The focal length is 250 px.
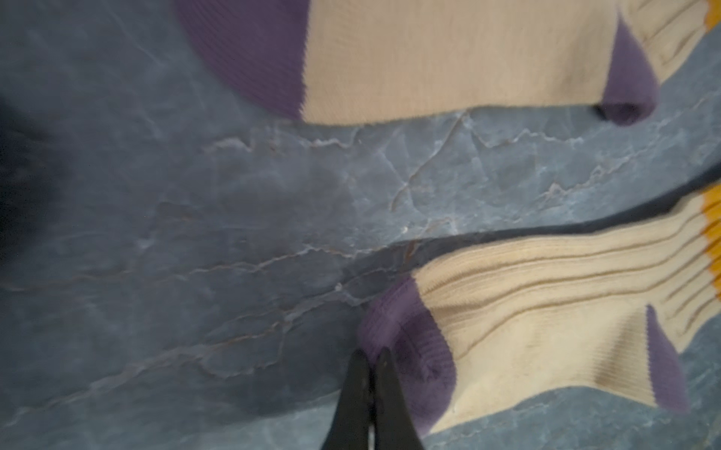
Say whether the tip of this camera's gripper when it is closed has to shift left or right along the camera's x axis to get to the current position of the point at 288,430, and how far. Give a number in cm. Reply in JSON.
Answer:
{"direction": "left", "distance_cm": 3.1}

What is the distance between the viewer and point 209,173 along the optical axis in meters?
0.087

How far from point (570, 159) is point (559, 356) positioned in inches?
3.38

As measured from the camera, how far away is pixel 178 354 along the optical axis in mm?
93

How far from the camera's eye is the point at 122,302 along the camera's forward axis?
87 mm

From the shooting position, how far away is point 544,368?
121mm

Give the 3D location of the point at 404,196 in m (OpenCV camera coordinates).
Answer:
(0.016, -0.009, 0.100)

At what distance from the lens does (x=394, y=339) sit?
0.099 meters

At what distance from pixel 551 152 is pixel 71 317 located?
0.190m

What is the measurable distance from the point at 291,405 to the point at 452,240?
0.092 meters

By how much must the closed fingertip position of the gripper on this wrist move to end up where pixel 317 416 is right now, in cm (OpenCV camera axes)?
(-2.0, 2.7, 1.2)

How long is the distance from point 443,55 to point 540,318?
0.370ft

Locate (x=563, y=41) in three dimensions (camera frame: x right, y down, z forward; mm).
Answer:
(74, -62, 93)

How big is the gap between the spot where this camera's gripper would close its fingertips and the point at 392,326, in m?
0.017

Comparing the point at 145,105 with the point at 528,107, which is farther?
the point at 528,107

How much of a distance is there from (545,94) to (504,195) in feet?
0.127

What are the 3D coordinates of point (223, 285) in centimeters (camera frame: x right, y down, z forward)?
(-5.1, 2.2, 9.3)

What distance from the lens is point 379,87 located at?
3.50 inches

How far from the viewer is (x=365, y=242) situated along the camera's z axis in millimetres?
100

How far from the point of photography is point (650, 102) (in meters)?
0.092

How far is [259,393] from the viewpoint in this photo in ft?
0.331

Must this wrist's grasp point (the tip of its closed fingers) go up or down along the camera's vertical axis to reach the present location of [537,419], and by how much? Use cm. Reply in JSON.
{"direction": "down", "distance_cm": 4.4}

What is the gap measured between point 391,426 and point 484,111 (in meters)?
0.104

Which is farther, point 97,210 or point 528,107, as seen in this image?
point 528,107
